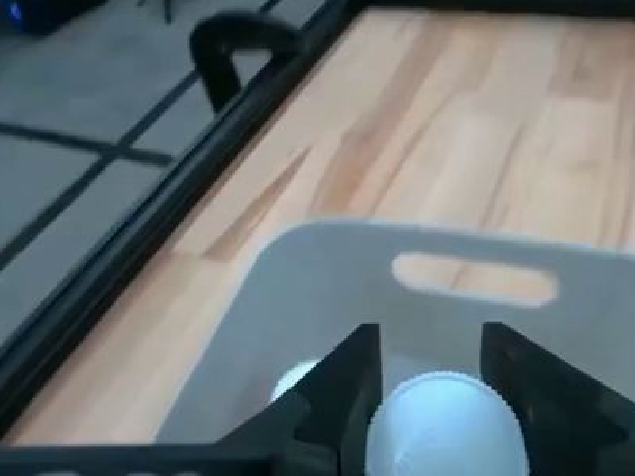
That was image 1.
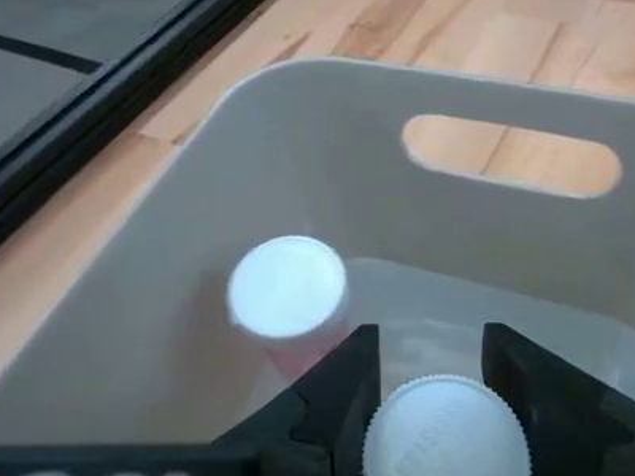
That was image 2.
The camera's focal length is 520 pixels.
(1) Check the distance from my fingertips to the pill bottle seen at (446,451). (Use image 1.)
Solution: 35 mm.
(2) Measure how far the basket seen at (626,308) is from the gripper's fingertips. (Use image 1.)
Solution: I'd put it at 88 mm.
